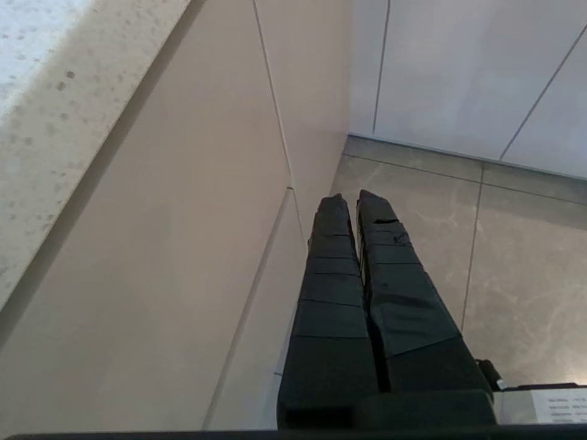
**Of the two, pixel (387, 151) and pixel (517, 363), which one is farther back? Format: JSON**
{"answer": "pixel (387, 151)"}

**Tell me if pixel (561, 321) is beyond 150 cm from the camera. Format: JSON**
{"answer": false}

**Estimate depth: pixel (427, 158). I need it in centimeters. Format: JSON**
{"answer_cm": 104.9}

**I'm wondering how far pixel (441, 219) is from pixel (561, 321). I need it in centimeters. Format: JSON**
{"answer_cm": 35.0}

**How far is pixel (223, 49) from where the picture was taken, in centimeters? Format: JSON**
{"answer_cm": 27.0}

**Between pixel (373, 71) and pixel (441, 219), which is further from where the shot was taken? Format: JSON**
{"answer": "pixel (441, 219)"}

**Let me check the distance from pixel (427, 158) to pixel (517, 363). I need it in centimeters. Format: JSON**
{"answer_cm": 54.2}

